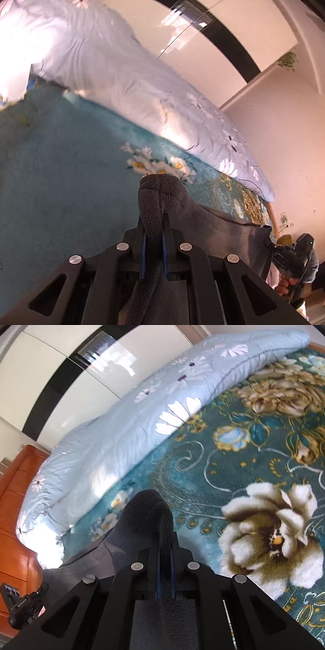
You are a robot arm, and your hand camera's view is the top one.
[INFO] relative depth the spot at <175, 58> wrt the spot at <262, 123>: -1069 millimetres
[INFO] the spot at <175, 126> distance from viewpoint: 461 millimetres
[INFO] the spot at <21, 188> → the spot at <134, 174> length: 216 millimetres
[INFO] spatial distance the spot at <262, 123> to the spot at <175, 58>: 2088 millimetres
